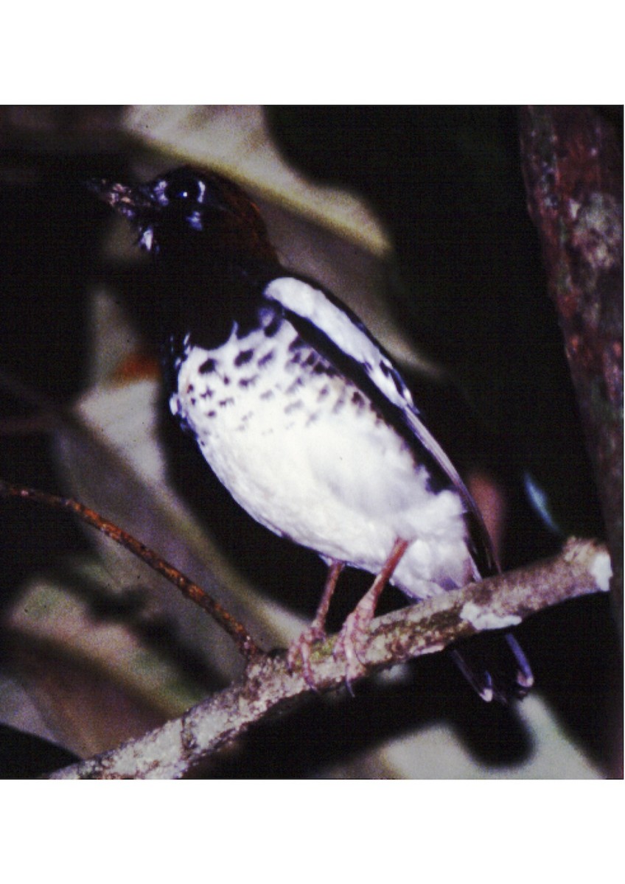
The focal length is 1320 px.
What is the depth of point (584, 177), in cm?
29.6
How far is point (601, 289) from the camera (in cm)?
28.9
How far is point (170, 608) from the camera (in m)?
0.349
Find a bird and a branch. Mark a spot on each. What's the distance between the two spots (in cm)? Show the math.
Bird: at (306, 414), depth ≈ 32.0 cm
Branch: at (329, 672), depth ≈ 31.7 cm
Difference across the image ≈ 6.2 cm
Depth difference = 32.0 − 31.7 = 0.3 cm
Distance = √(difference across the image² + depth difference²) = √(6.2² + 0.3²) = 6.2 cm
